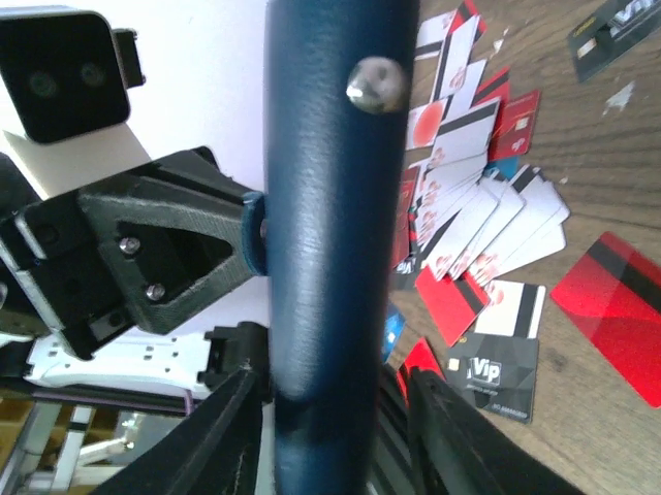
Question: Turn the picture a quarter turn clockwise: would the thin glossy red card near (x=609, y=294) be above or below the dark card near (x=492, y=368)?
Answer: below

Question: If a vertical line swept across the image from right to left, which would it hit last: the dark card near (x=492, y=368) or the thin glossy red card near (x=609, y=294)?
Answer: the dark card

